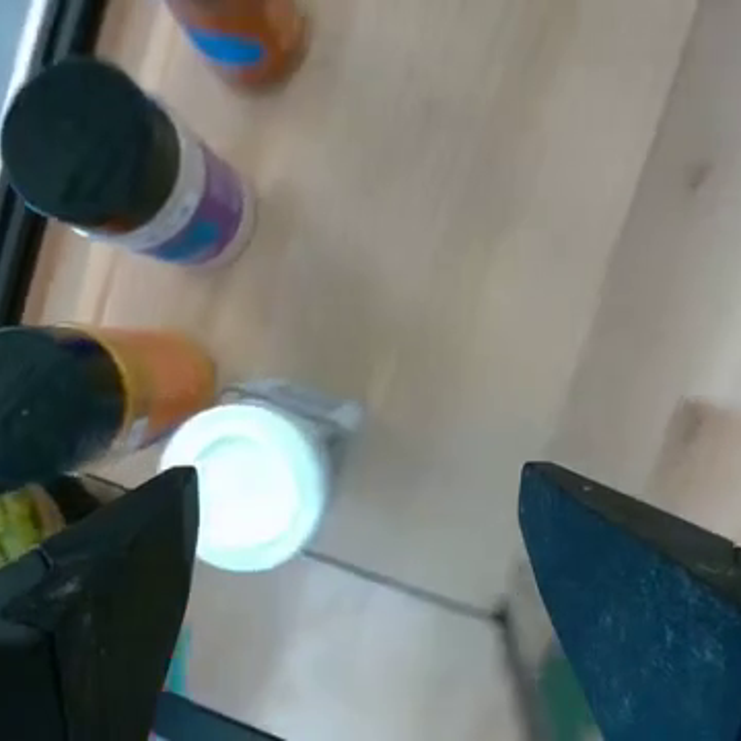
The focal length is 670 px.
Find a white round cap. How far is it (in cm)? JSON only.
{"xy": [254, 451], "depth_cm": 17.3}
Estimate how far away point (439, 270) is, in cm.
26.7
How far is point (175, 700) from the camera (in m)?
0.344
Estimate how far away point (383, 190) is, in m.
0.270
